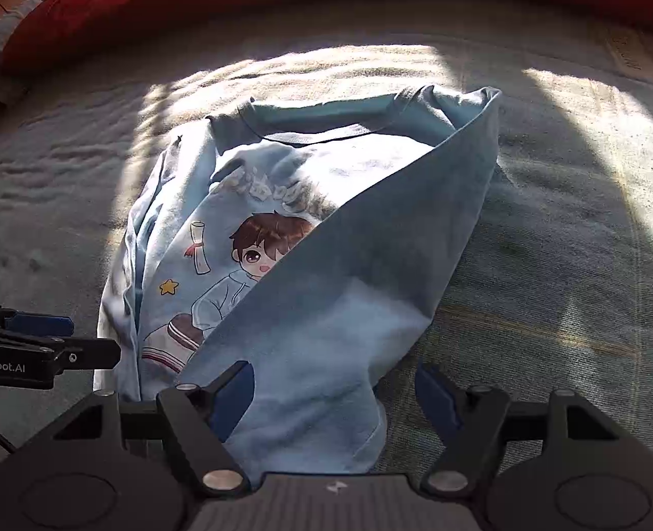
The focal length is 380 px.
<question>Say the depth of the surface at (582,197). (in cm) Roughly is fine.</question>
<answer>around 26 centimetres</answer>
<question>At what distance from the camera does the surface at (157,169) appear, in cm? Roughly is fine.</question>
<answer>around 38 centimetres</answer>
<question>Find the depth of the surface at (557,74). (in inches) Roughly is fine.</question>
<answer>around 13 inches</answer>
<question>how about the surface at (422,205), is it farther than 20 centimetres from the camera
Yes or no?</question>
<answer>yes</answer>
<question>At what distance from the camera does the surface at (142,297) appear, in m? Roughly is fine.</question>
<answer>around 0.26 metres</answer>
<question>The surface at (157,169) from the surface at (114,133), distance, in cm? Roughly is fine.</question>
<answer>around 19 centimetres</answer>
